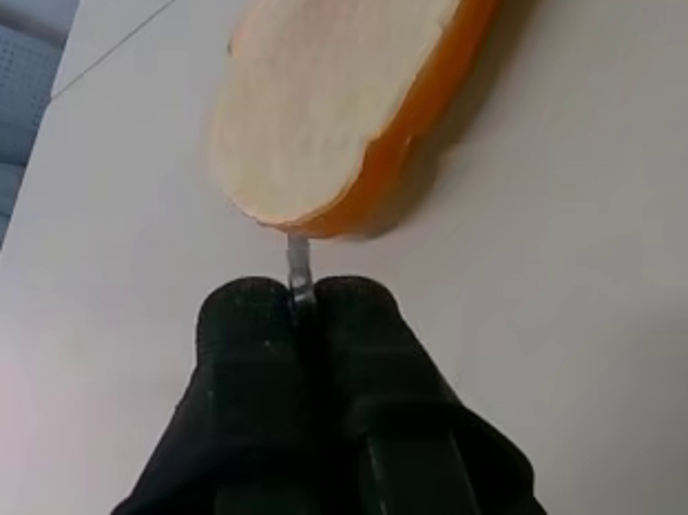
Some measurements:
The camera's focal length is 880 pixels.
Is it pixel (242,102) or pixel (582,36) that's farther from the camera? Reply in plain English.
Pixel (242,102) is farther.
How far is it from pixel (370,500) over to pixel (505,146)? Reply in plain English.
I get 13.6 cm.
Tell me the distance between the camera and pixel (505,146). Reply in plain English.
18.8 cm from the camera.
Let me check the distance from pixel (242,102) to pixel (355,345). Reply in plain English.
roughly 18.3 cm
Say the depth of pixel (485,279). Reply in plain English.
Looks like 17.9 cm.
If I'm looking through this camera, how far away is pixel (574,58)? Reply in plain English.
18.0 cm.
